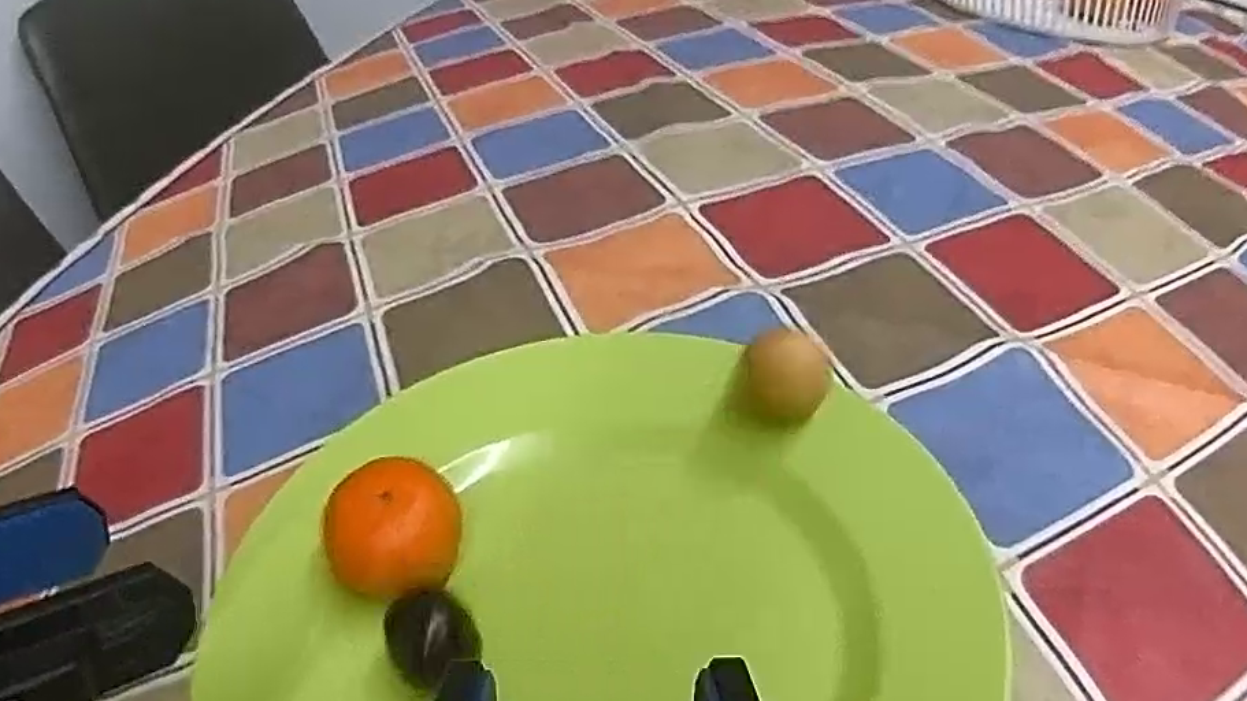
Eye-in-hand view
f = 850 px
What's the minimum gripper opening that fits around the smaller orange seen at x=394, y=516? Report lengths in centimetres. Somewhere near 4.0 centimetres.
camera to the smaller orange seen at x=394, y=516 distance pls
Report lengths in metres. It's roughly 0.226 metres from the lens.
